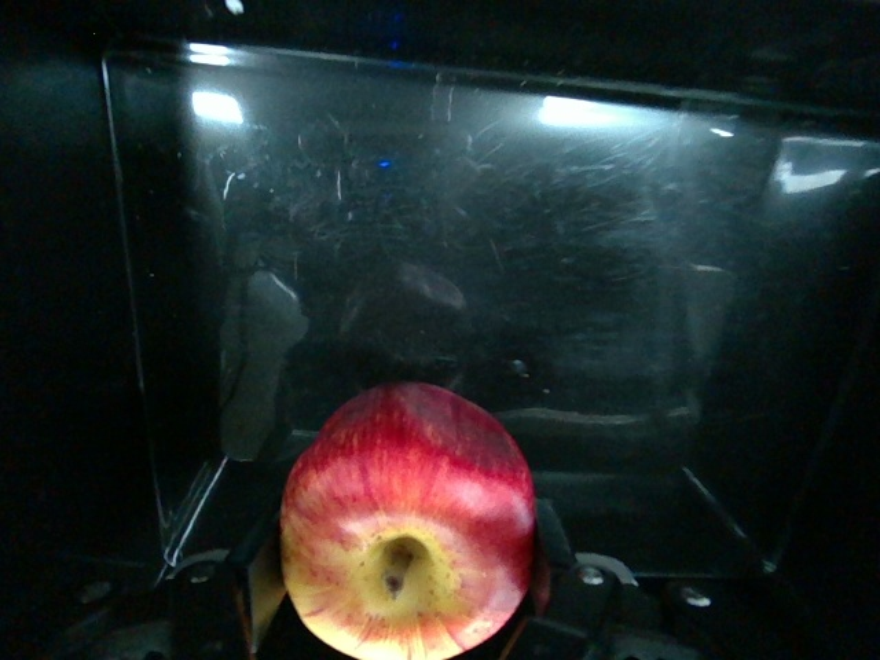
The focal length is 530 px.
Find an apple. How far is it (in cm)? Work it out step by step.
Location: (409, 538)
Edge pixels: (281, 521), (534, 521)
Apparent span = 534 − 281 = 253 px
Real span ≈ 6.4 cm
Distance from the camera = focal length × real span ÷ apparent span = 530 × 6.4 ÷ 253 = 13.4 cm
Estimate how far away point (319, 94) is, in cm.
17.9
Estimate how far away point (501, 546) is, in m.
0.127
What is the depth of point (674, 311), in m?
0.216
